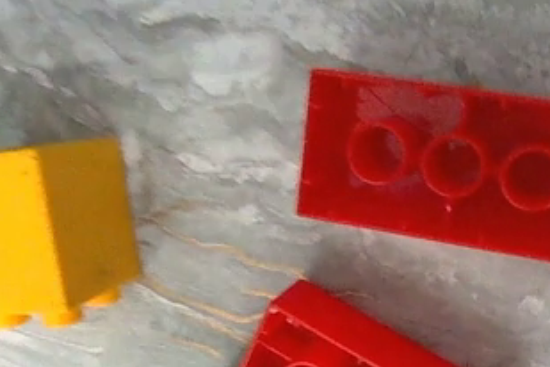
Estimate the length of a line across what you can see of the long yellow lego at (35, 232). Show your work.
Actual size ≈ 4.2 cm
Opposite edges: (22, 149), (50, 325)
Size in pixels = √((50 - 22)² + (325 - 149)²) = 178 px
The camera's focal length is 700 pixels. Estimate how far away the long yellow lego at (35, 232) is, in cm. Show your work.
Depth = focal length × actual size / size in pixels = 700 × 4.2 / 178 = 16.5 cm
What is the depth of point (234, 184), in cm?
17.7
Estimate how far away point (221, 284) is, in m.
0.184
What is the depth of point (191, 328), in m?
0.189
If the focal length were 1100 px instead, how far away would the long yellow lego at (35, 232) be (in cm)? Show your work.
Depth = focal length × actual size / size in pixels = 1100 × 4.2 / 178 = 26.0 cm
